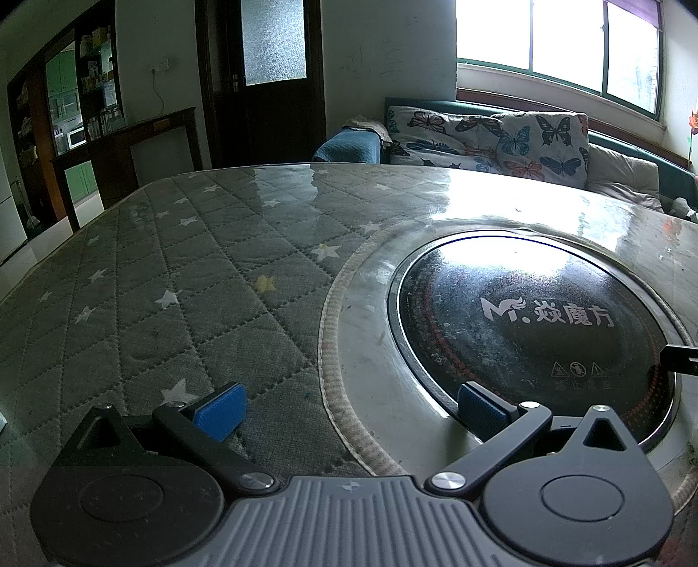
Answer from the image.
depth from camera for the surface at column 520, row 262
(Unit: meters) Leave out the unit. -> 0.262
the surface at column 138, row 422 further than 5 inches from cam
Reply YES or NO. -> NO
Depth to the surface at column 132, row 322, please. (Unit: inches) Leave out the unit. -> 8.2
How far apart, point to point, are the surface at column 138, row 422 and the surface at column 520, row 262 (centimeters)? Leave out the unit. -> 28.8
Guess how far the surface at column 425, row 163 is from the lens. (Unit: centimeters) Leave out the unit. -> 148.7
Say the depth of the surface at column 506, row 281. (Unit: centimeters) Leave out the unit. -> 23.9
